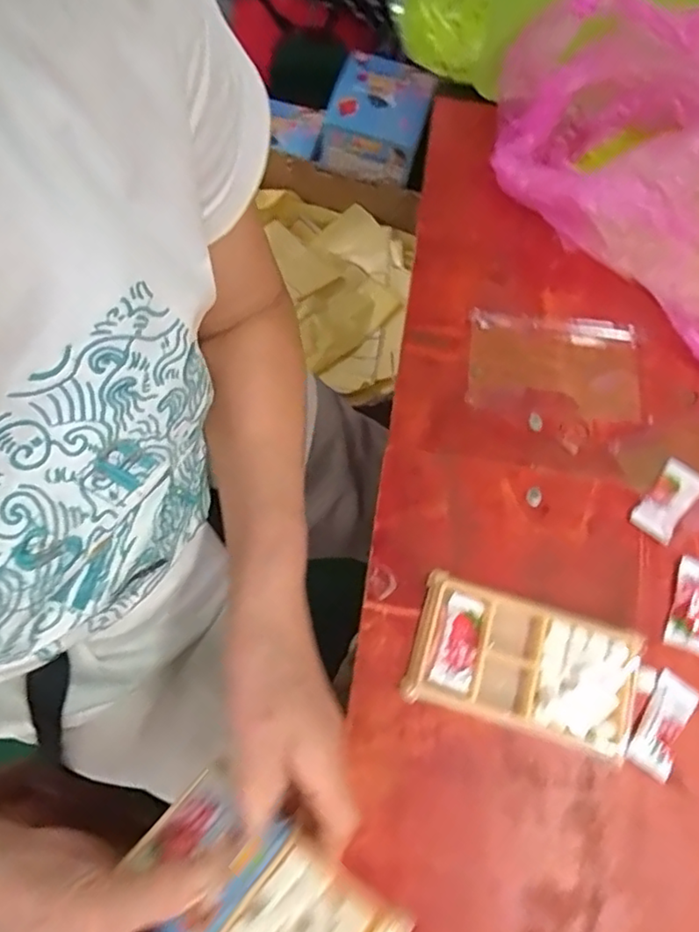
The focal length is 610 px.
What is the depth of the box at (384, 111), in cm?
97.8
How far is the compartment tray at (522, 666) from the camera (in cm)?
38.2
